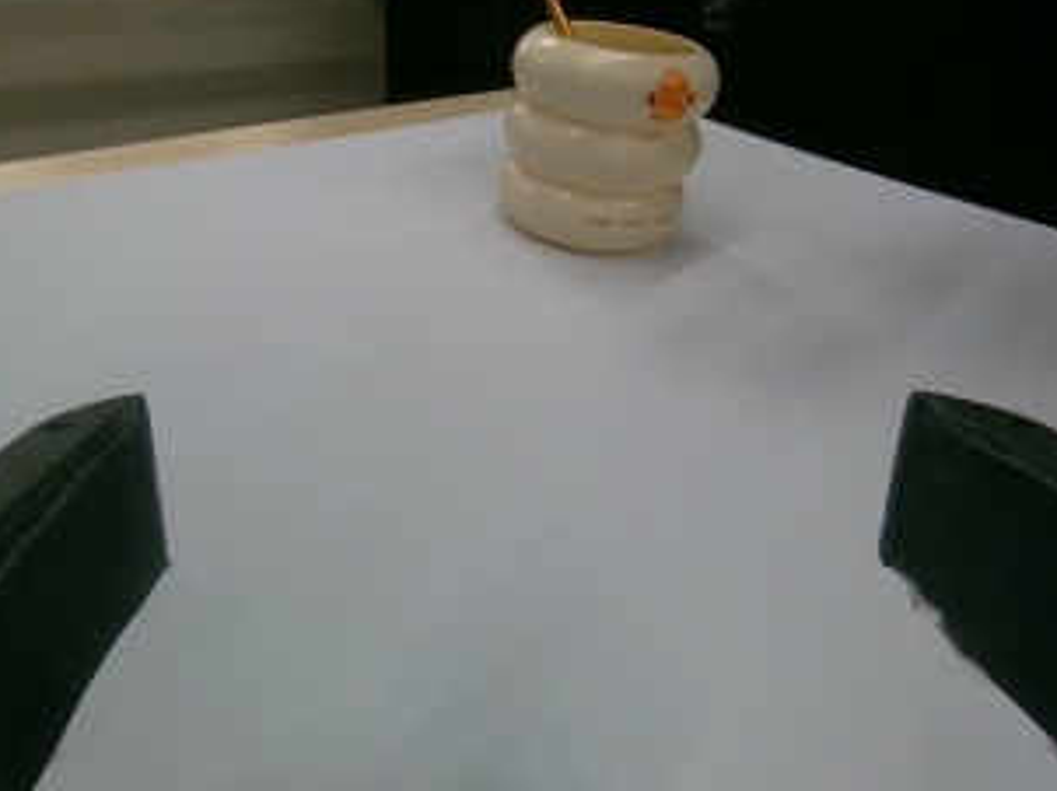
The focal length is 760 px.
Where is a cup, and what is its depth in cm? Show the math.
Location: (617, 85)
Endpoints: (510, 113), (693, 159)
Apparent size = √((693 − 510)² + (159 − 113)²) = 189 px
Actual size ≈ 9.3 cm
Distance from the camera = focal length × actual size ÷ apparent size = 760 × 9.3 ÷ 189 = 37.4 cm
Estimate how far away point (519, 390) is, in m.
0.285
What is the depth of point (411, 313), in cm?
32.4
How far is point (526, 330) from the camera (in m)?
0.323
